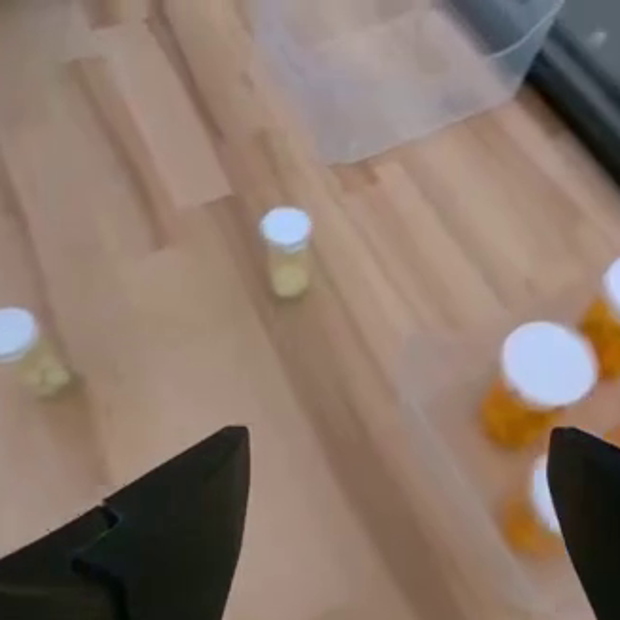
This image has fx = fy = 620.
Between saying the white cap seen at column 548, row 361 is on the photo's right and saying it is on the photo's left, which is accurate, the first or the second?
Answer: the first
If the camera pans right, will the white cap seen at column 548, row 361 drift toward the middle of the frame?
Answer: yes
